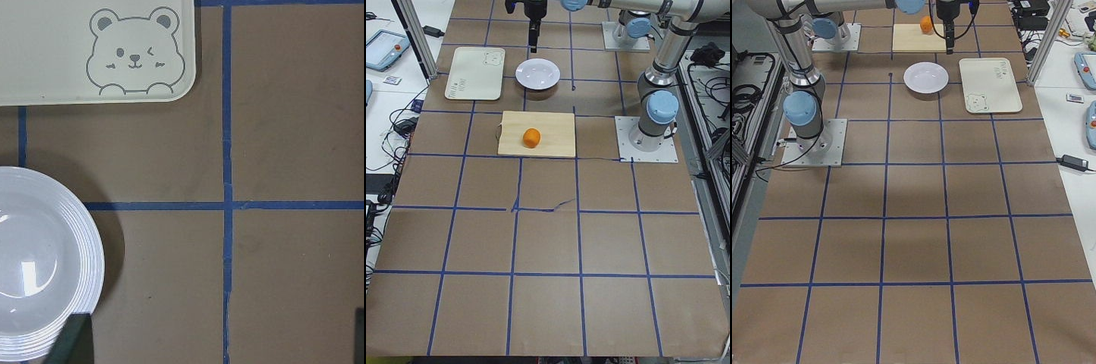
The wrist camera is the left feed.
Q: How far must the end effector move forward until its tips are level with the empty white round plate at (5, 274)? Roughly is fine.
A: Approximately 34 cm
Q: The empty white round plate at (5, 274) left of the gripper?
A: Yes
